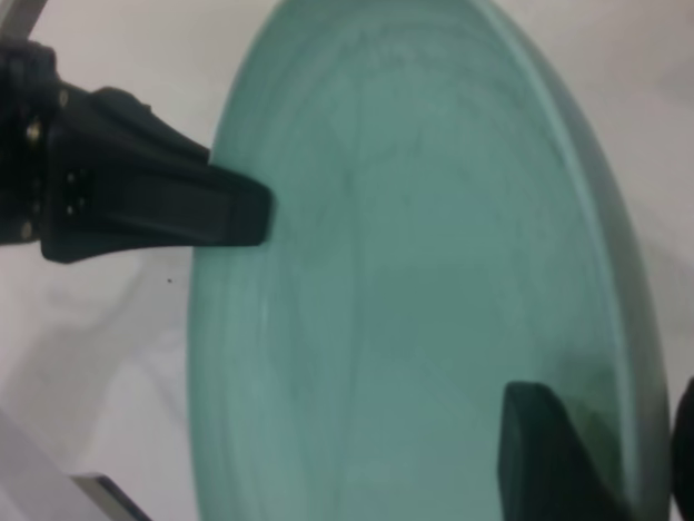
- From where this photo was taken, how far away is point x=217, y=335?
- 283 millimeters
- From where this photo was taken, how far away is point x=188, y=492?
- 400 millimeters
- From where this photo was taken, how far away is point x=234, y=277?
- 279 millimeters
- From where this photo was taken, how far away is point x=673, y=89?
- 308 millimeters
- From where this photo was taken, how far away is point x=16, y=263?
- 593 millimeters
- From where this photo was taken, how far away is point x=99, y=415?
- 468 millimeters
